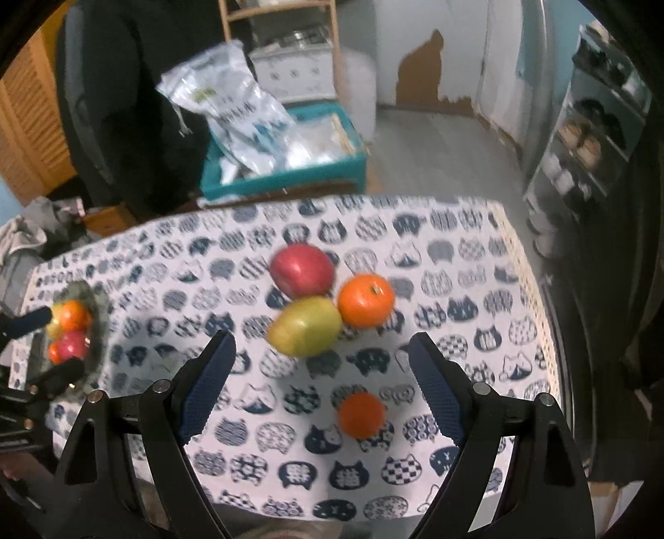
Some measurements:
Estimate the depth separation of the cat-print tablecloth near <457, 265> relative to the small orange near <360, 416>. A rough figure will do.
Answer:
0.11 m
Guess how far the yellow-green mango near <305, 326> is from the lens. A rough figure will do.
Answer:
0.25 m
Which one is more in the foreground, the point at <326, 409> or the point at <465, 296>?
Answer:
The point at <326, 409>
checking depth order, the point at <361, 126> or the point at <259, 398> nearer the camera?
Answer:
The point at <259, 398>
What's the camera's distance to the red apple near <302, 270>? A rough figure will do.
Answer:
0.28 m
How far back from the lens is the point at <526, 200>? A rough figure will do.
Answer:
0.86 m
